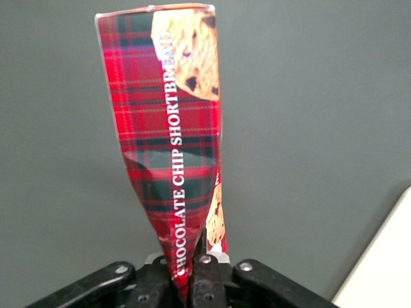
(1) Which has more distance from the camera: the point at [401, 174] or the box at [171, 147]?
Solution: the point at [401, 174]
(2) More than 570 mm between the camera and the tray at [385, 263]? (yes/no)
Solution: no
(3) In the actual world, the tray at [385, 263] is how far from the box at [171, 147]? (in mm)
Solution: 365 mm
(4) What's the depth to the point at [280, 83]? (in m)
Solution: 0.280 m
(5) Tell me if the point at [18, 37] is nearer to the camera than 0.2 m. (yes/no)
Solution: no
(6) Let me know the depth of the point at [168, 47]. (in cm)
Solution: 8.3 cm
